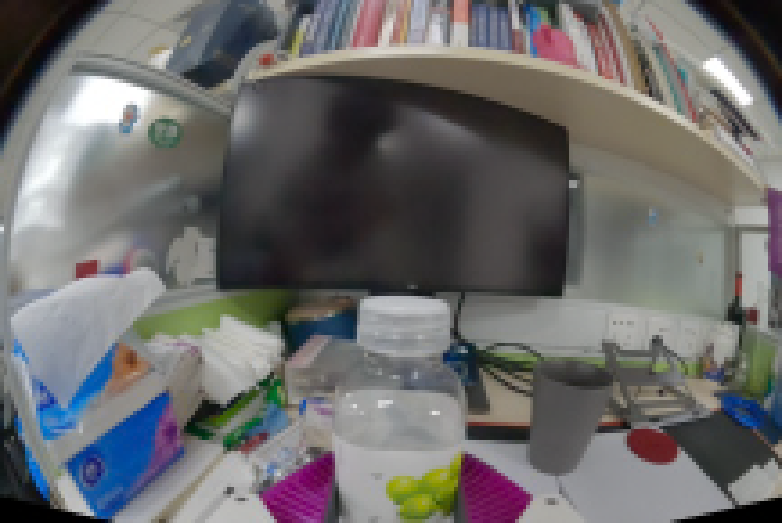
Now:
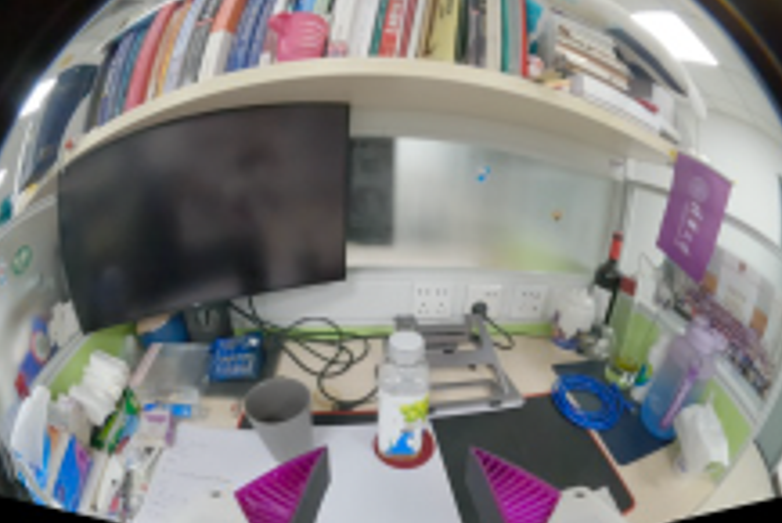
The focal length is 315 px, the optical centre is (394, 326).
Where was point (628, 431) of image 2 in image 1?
[770, 427]
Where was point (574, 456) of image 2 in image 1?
[751, 444]
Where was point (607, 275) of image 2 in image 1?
[735, 311]
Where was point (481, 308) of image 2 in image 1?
[659, 341]
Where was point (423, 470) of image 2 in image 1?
[677, 464]
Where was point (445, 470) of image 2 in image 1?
[690, 462]
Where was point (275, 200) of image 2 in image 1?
[512, 194]
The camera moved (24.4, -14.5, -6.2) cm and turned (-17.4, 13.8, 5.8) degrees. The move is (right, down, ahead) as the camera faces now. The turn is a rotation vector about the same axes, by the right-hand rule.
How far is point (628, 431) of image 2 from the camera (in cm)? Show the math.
Match in image 1: (770, 427)
Lens distortion: too large to triangulate
Depth by eye: about 42.0 cm
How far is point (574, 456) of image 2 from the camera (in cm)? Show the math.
Match in image 1: (751, 444)
Lens distortion: too large to triangulate
Depth by eye: about 39.7 cm
